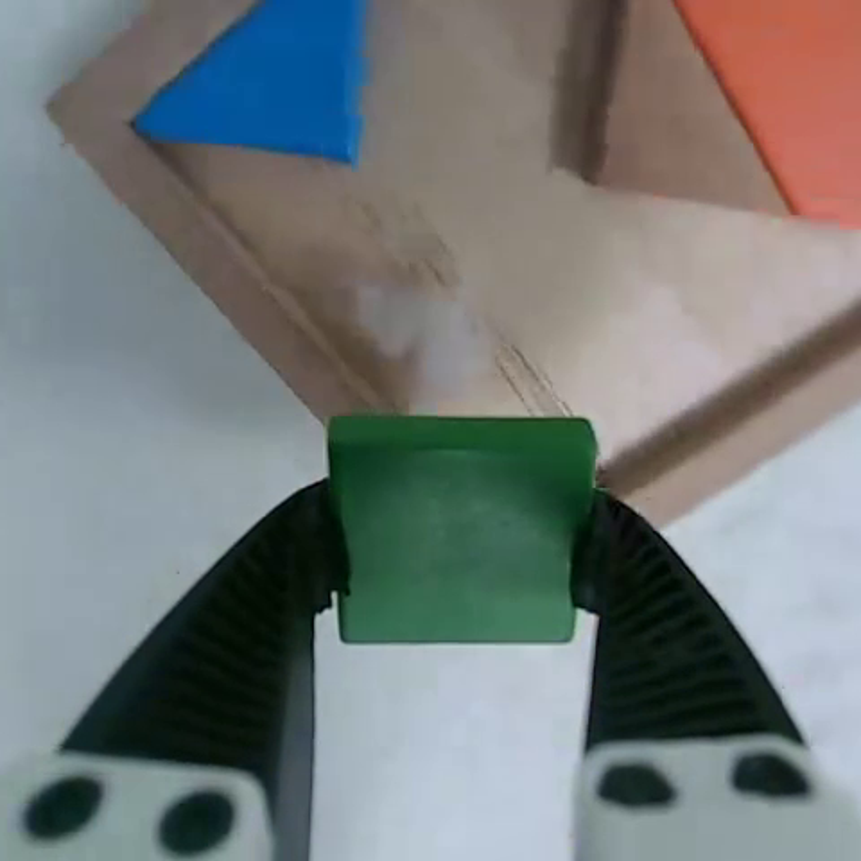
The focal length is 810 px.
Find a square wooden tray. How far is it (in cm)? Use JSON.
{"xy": [431, 307], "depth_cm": 16.0}
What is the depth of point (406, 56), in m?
0.145
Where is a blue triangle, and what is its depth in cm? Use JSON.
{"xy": [269, 79], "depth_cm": 14.3}
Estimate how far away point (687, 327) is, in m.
0.164
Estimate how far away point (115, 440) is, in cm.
16.4
